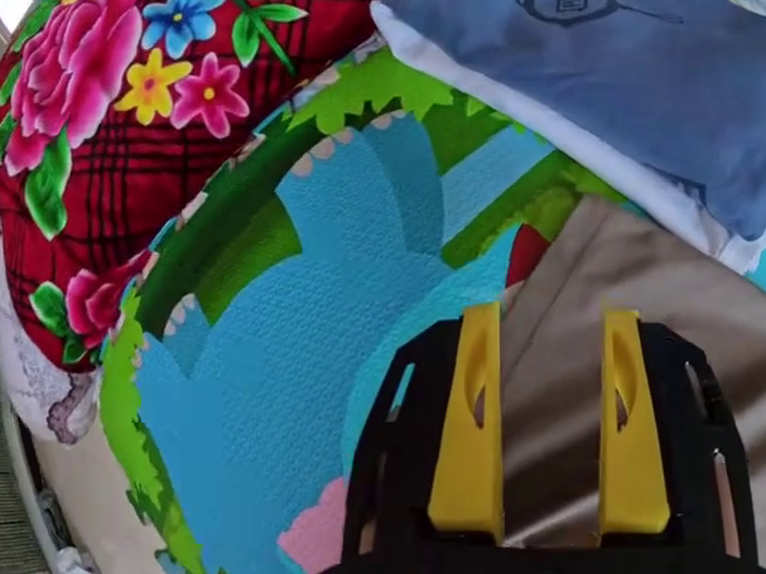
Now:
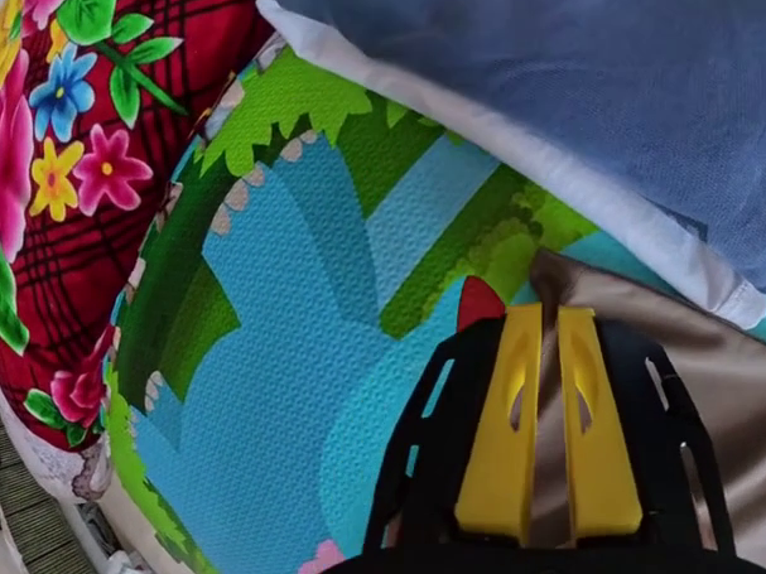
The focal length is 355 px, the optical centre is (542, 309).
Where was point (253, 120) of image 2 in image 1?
[346, 96]
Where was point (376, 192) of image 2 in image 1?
[452, 159]
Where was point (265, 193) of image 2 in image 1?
[351, 149]
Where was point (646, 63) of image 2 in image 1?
[662, 84]
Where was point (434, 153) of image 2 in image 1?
[502, 137]
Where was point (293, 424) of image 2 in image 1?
[334, 343]
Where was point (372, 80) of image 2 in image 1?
[459, 81]
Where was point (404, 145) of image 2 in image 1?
[478, 129]
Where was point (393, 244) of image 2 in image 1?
[461, 196]
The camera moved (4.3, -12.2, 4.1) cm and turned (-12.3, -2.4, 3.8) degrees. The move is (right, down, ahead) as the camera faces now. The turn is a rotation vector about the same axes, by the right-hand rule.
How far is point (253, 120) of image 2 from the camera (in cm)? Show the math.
Match in image 1: (346, 96)
Lens distortion: too large to triangulate
Estimated depth ≈ 25.8 cm
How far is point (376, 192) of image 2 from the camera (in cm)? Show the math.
Match in image 1: (452, 159)
Lens distortion: too large to triangulate
Estimated depth ≈ 26.1 cm
